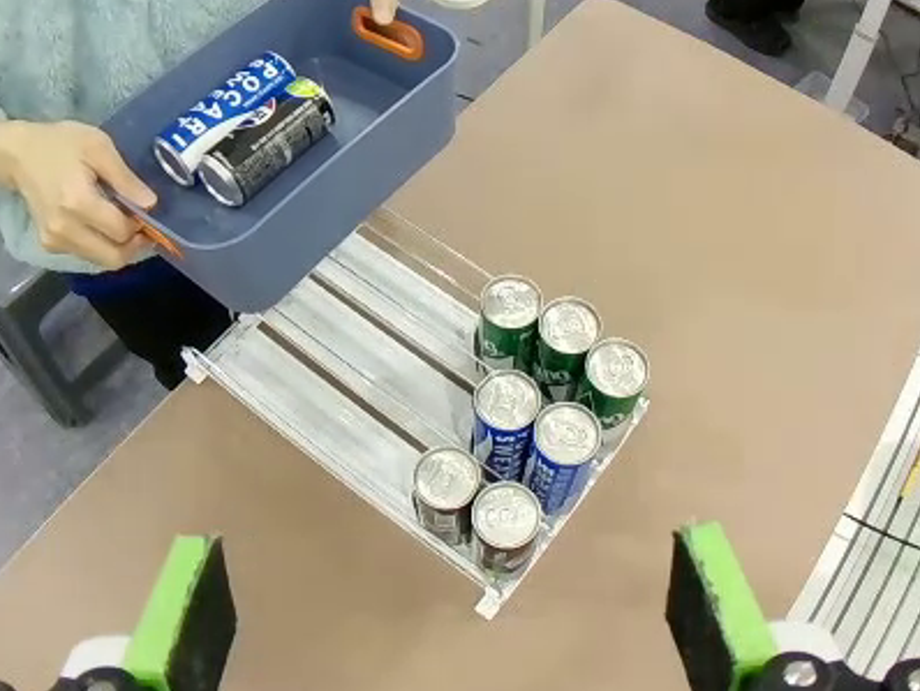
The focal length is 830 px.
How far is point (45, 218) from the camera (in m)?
0.559
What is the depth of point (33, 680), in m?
0.633
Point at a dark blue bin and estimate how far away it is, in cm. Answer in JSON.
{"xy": [246, 255], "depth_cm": 56.1}
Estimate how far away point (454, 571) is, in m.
0.702
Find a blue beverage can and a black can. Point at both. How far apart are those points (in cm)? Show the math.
Blue beverage can: at (507, 400), depth ≈ 63.4 cm
Black can: at (246, 162), depth ≈ 63.8 cm
Difference in the image plane ≈ 27.5 cm
Depth difference = 63.8 - 63.4 = 0.4 cm
Total distance = sqrt(difference in the image plane^2 + depth difference^2) = sqrt(27.5^2 + 0.4^2) = 27.5 cm
